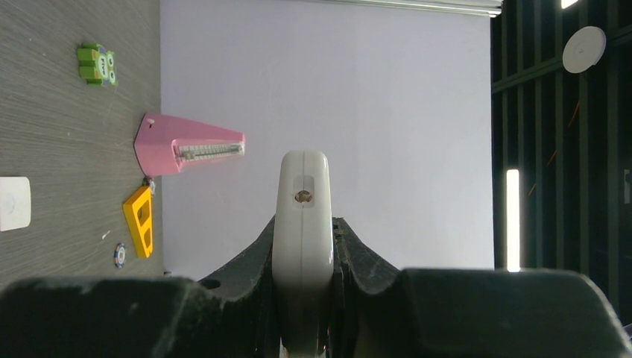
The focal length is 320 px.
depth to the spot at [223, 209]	82.8 centimetres
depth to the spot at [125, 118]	56.0 centimetres
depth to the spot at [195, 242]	81.8 centimetres
